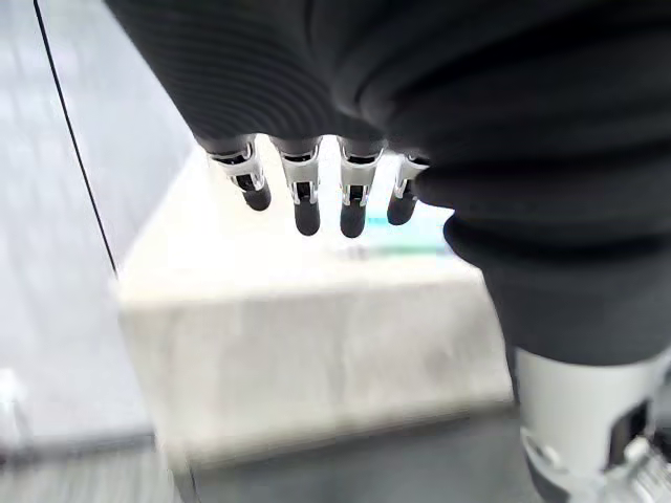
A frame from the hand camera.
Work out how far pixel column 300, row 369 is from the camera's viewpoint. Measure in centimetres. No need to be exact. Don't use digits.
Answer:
Sixteen centimetres
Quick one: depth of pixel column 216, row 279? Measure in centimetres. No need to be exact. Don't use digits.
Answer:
Fourteen centimetres
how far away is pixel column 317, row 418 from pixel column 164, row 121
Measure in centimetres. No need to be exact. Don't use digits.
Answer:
Fifty-eight centimetres
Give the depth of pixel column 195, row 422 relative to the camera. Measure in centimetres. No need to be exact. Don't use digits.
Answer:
Sixteen centimetres
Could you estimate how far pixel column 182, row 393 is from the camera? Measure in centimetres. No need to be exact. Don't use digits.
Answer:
Fifteen centimetres
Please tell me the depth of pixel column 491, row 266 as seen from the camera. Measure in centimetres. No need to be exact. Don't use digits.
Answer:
Seven centimetres
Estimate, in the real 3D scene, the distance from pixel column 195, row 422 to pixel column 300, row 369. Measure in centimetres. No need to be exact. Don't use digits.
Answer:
Six centimetres
